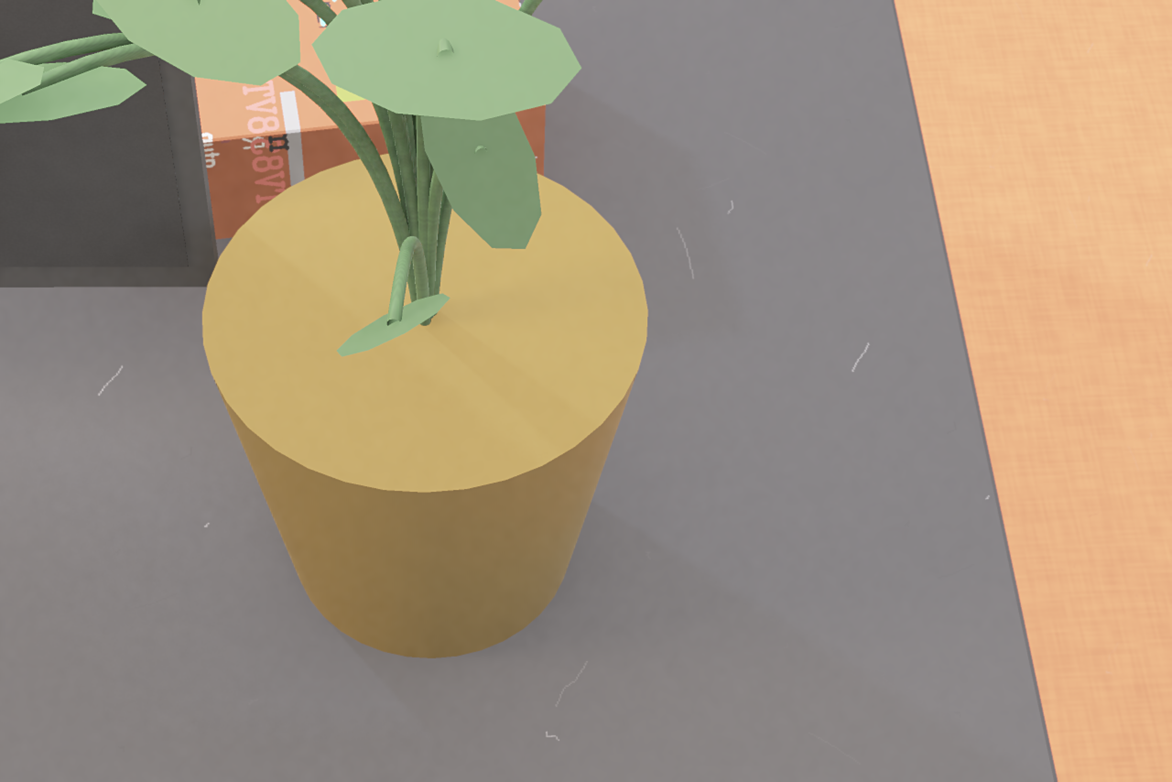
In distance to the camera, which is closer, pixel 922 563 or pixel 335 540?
pixel 335 540

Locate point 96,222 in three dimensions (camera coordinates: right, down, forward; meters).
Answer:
(-0.161, -0.056, 0.805)

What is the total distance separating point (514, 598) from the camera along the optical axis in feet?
2.719

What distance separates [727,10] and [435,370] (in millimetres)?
350

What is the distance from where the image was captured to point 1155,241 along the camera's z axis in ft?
6.015

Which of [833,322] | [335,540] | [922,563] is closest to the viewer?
[335,540]

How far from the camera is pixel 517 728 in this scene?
2.745 feet

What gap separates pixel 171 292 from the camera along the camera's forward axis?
0.952 metres

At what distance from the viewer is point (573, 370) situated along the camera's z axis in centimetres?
77.0

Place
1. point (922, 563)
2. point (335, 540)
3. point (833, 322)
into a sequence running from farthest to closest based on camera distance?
point (833, 322) → point (922, 563) → point (335, 540)

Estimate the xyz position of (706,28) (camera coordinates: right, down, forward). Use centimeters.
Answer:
(5.2, -15.6, 105.4)

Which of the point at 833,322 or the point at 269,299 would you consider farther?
the point at 833,322

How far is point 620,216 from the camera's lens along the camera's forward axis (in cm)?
98.4

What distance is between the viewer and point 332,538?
784 millimetres

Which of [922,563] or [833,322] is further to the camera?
[833,322]

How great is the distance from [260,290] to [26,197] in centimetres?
8.3

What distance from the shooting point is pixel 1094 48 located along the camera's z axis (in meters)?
1.960

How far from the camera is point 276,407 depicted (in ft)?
2.485

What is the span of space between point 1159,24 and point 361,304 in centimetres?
133.8

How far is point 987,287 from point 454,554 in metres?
1.081

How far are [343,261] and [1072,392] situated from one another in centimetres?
103.7

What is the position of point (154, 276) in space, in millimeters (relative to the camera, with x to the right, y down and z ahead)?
(-146, -39, 828)

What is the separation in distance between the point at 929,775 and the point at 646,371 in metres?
0.197
